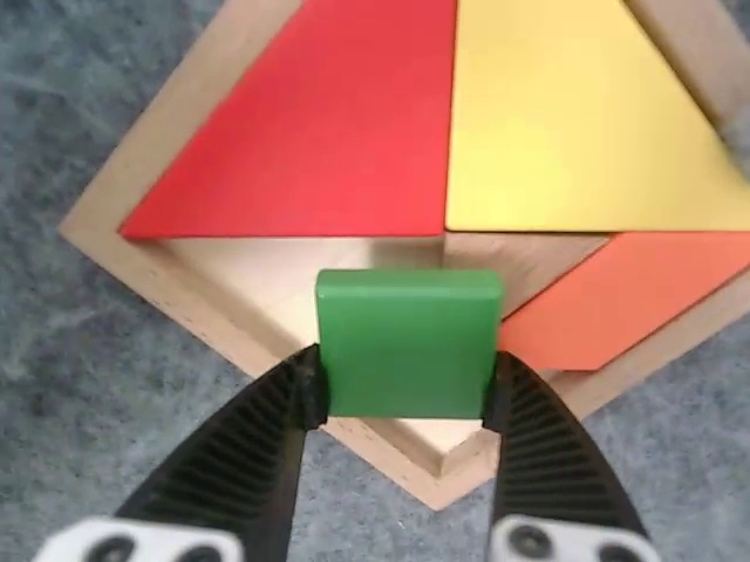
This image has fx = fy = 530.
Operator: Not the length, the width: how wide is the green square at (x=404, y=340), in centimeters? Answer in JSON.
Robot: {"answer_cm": 3.6}
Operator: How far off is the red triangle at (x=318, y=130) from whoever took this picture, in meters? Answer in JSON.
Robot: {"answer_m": 0.099}
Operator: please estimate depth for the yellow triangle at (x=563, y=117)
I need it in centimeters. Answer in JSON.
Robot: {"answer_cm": 9.8}
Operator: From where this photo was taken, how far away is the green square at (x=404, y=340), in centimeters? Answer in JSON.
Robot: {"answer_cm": 10.4}
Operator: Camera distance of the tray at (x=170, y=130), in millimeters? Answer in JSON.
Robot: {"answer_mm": 101}
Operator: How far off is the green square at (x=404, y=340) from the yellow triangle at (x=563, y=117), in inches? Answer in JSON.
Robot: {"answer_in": 2.0}
